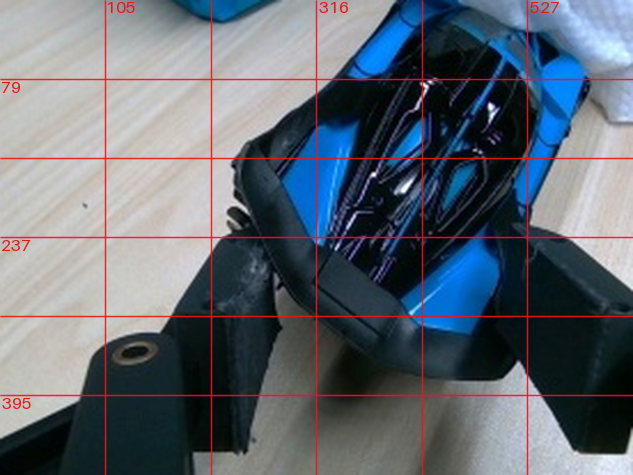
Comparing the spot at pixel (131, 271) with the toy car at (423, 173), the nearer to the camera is the toy car at (423, 173).
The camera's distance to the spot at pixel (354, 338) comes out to 8 cm.
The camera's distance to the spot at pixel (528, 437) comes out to 11 cm.
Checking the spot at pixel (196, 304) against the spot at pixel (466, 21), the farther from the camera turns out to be the spot at pixel (466, 21).
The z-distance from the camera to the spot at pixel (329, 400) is 12 cm.
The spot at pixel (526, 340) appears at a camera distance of 8 cm.
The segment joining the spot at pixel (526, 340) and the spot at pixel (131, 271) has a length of 11 cm.
